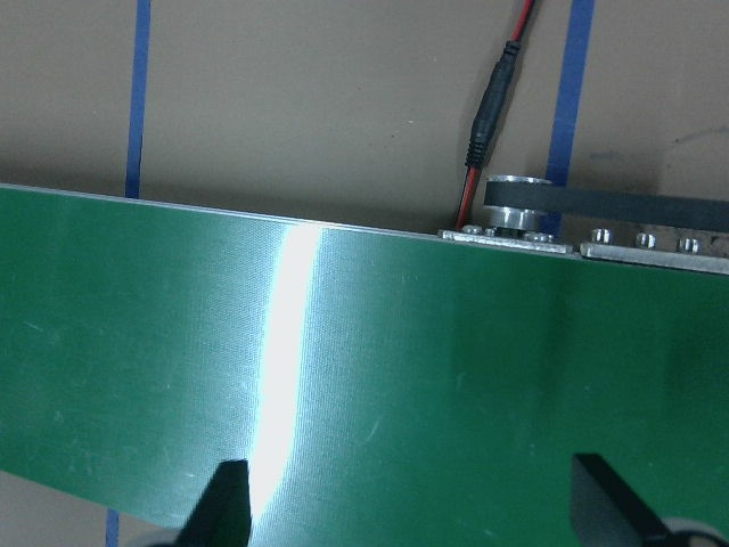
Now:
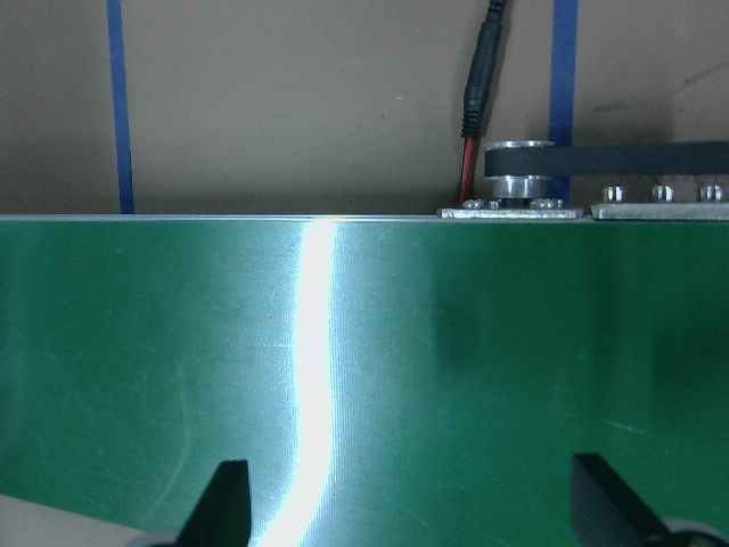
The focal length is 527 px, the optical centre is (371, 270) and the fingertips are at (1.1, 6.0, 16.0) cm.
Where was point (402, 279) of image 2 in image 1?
[395, 290]
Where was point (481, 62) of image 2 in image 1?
[491, 98]
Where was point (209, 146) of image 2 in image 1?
[220, 143]
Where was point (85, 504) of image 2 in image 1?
[75, 484]
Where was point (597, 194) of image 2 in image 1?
[586, 234]
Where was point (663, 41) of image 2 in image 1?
[659, 102]
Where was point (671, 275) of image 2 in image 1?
[645, 315]
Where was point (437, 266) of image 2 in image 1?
[431, 281]
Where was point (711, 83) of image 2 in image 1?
[698, 145]
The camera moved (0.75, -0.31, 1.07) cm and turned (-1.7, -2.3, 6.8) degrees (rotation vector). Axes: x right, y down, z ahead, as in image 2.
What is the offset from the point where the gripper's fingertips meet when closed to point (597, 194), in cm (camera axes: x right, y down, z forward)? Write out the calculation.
Match in image 1: (586, 234)
Lens distortion: small
Without the rotation = (586, 234) rotated by (1.7, 2.3, -6.8) degrees = (605, 191)
Parallax in x = 605 - 597 = 8 px, too small to triangulate
Depth ≈ 23.0 cm
Right of the camera = (x - centre x) * depth / focal length = (597 - 371) * 23.0 / 527 = 9.9 cm
Down from the camera = (y - centre y) * depth / focal length = (194 - 270) * 23.0 / 527 = -3.3 cm
From the fingertips = (right, down, depth) - fingertips = (9.9, -3.3, 23.0) - (1.1, 6.0, 16.0) = (8.8, -9.3, 7.0) cm
Would closing now pinch that exact spot? no
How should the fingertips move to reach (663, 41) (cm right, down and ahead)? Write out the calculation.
Match in image 1: (659, 102)
Lens distortion: small
Without the rotation = (659, 102) rotated by (1.7, 2.3, -6.8) degrees = (667, 45)
Parallax in x = 667 - 663 = 4 px, too small to triangulate
Depth ≈ 21.4 cm
Right of the camera = (x - centre x) * depth / focal length = (663 - 371) * 21.4 / 527 = 11.9 cm
Down from the camera = (y - centre y) * depth / focal length = (41 - 270) * 21.4 / 527 = -9.3 cm
From the fingertips = (right, down, depth) - fingertips = (11.9, -9.3, 21.4) - (1.1, 6.0, 16.0) = (10.8, -15.3, 5.4) cm
Would closing now pinch that exact spot? no
